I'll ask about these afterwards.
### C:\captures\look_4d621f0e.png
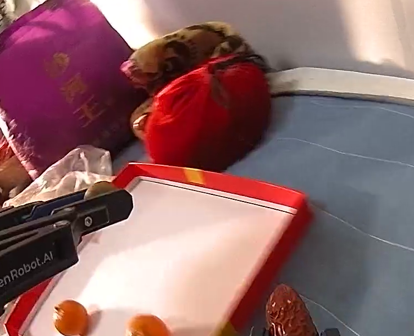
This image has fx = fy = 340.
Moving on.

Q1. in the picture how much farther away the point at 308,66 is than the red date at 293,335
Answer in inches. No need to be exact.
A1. 15

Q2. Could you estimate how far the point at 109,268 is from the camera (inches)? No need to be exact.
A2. 13

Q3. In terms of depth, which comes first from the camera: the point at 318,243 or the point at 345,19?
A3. point at 318,243

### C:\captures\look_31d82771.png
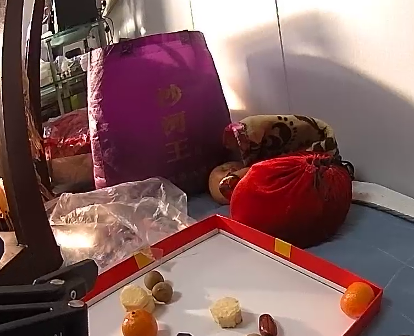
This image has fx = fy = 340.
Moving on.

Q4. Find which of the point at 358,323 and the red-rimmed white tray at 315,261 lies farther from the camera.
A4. red-rimmed white tray at 315,261

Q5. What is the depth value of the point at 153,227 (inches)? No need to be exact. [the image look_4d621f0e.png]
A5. 14

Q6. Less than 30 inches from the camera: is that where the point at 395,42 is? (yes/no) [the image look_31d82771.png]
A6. yes

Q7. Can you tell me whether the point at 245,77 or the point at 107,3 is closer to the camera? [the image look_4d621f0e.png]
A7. point at 245,77

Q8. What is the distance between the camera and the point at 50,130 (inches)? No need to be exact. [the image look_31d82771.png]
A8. 32

